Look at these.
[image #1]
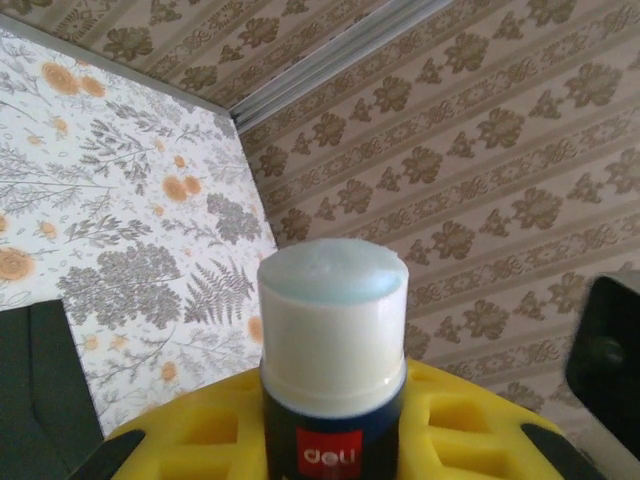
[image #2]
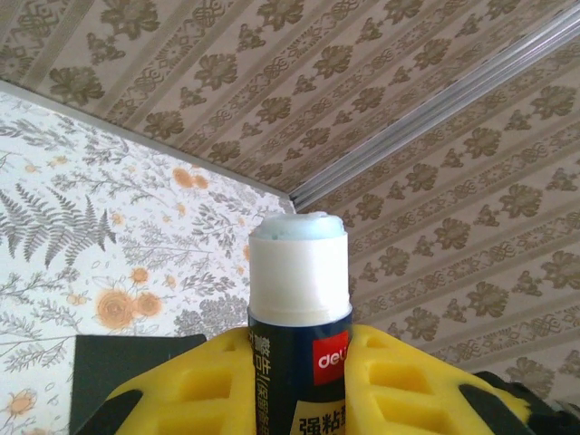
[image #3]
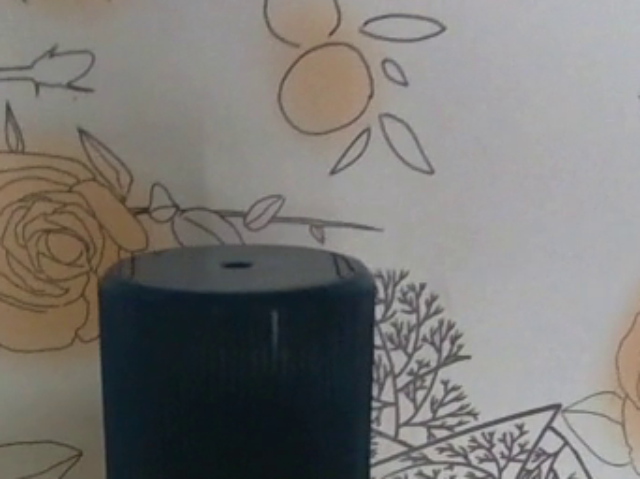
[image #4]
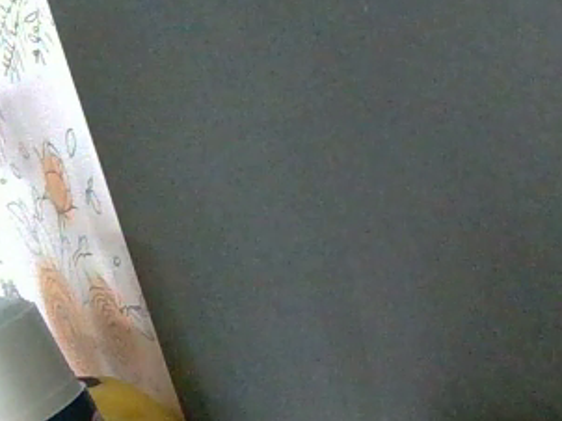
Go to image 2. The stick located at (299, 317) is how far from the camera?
Around 7.3 cm.
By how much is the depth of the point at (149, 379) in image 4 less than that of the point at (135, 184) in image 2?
33.9 cm.
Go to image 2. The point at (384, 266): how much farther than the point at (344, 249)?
Around 70.8 cm.
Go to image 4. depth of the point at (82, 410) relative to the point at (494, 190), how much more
Around 7.4 cm.
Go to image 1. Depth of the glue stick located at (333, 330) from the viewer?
Around 5.3 cm.
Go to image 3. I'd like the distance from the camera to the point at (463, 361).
Around 10.9 cm.
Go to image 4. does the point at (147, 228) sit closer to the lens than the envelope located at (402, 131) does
No.
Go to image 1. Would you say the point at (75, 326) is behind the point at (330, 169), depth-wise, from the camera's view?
No.
